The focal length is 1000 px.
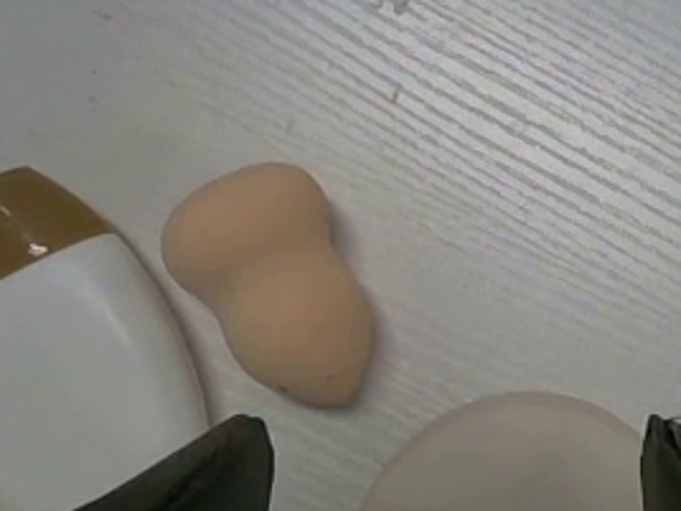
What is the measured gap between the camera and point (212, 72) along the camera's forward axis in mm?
261

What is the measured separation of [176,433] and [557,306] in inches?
3.76

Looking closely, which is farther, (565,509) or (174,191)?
(174,191)

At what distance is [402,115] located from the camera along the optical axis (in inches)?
9.85

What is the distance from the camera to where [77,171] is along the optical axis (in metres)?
0.267

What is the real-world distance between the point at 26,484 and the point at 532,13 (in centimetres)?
16.5

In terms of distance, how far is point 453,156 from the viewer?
247 millimetres

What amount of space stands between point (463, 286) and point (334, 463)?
55 millimetres

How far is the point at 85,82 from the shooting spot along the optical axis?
0.268 meters

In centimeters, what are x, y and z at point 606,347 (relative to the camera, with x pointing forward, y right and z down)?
(23.5, 6.4, 2.2)

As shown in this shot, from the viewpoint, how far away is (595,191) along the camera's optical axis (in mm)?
239

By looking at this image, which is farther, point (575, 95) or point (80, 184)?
point (80, 184)

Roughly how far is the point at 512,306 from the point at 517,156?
0.037 metres

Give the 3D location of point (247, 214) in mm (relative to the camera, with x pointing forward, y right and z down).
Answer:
(221, -19, -8)

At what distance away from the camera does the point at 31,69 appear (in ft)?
0.890

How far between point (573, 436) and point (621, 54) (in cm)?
9.3

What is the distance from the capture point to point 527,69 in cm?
24.4

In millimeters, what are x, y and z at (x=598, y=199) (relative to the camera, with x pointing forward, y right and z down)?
(238, 63, -14)

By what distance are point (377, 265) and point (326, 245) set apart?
2.3 cm

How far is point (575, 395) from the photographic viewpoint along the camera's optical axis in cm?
23.6
